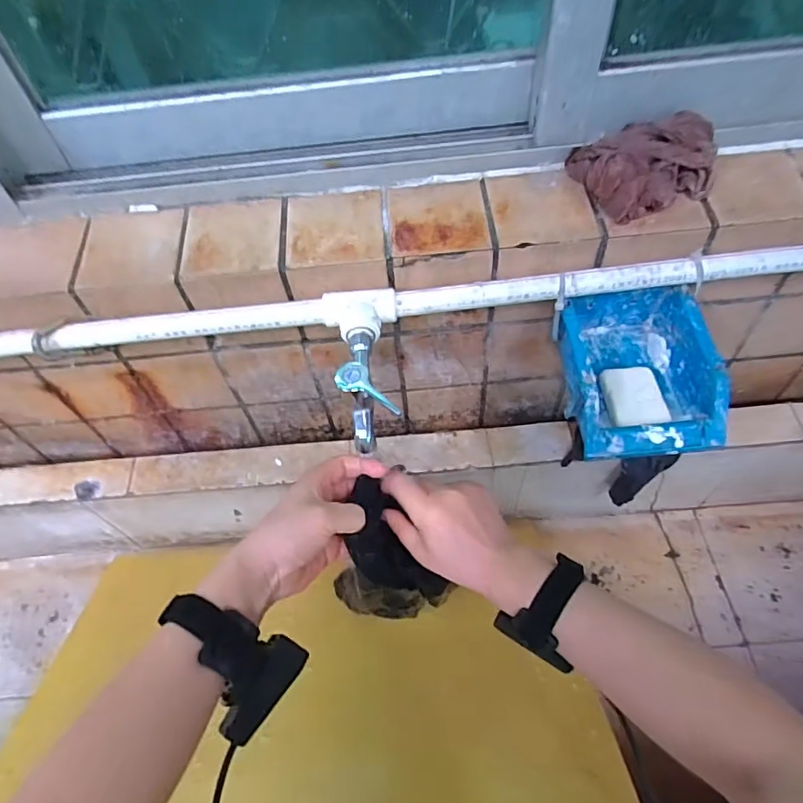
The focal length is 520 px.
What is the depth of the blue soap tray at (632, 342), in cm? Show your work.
Edges: (645, 289), (645, 457)
Actual size ≈ 17.0 cm
Size in pixels = 457 - 289 = 168 px
Depth = focal length × actual size / size in pixels = 520 × 17.0 / 168 = 52.6 cm
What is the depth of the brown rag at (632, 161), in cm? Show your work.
Edges: (568, 177), (714, 129)
Actual size ≈ 14.7 cm
Size in pixels = √((714 - 568)² + (177 - 129)²) = 154 px
Depth = focal length × actual size / size in pixels = 520 × 14.7 / 154 = 49.6 cm
